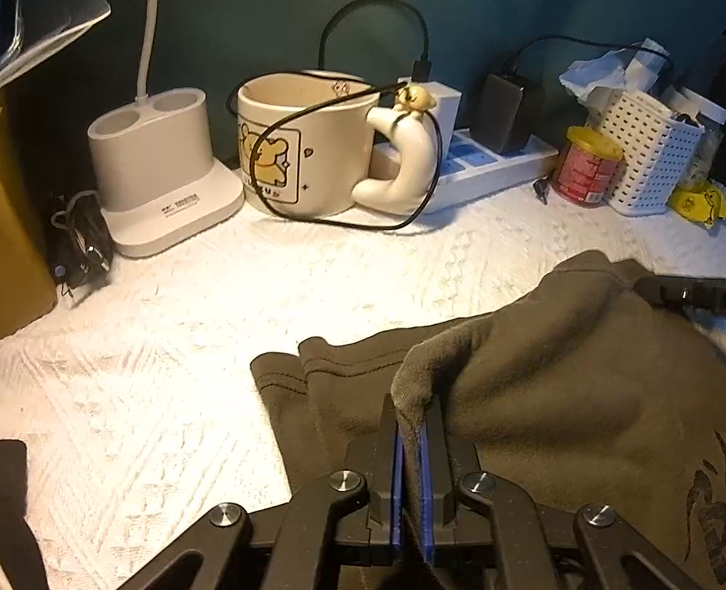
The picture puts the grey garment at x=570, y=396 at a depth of 14.2 centimetres.
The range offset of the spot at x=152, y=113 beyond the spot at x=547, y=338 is 5.6 centimetres.
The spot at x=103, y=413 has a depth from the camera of 14.7 centimetres.
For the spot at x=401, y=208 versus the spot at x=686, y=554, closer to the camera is the spot at x=686, y=554.
